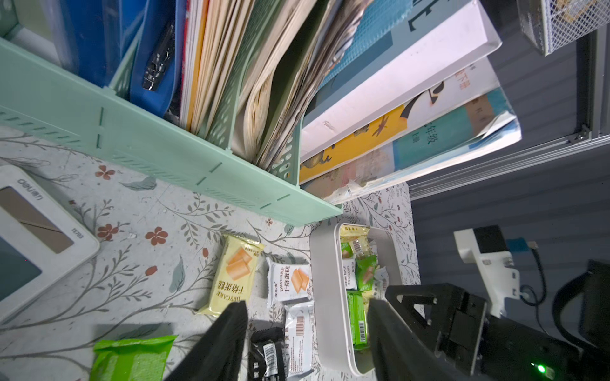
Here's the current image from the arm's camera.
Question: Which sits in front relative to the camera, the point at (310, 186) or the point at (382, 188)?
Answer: the point at (382, 188)

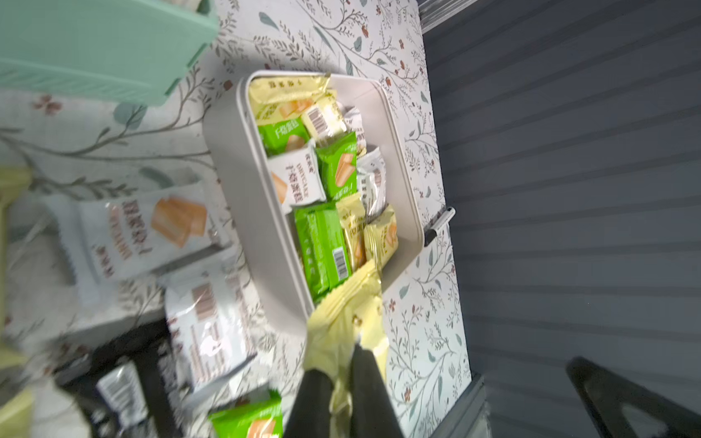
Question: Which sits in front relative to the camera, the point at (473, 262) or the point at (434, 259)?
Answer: the point at (434, 259)

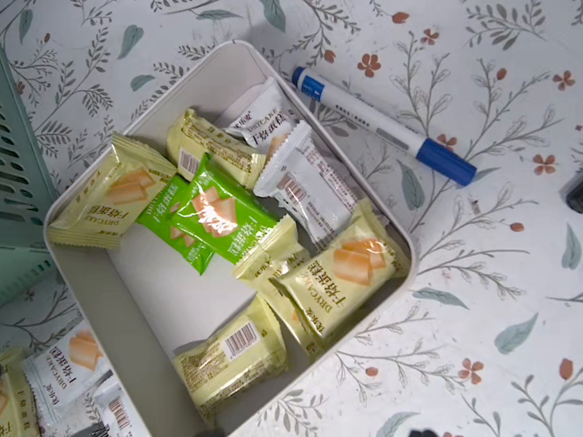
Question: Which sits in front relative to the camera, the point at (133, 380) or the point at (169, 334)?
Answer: the point at (133, 380)

